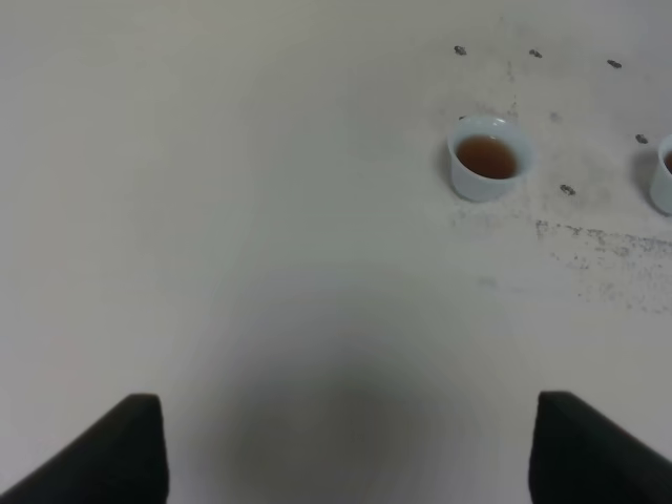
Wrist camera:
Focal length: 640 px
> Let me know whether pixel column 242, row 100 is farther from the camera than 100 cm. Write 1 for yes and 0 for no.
0
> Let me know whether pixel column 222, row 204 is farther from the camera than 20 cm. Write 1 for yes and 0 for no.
1
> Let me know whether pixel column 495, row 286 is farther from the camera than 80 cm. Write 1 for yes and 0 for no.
0
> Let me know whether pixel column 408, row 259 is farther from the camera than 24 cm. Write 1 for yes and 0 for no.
1
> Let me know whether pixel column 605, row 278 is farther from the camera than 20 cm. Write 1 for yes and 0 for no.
1
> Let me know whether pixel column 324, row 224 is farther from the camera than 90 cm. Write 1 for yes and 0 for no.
0
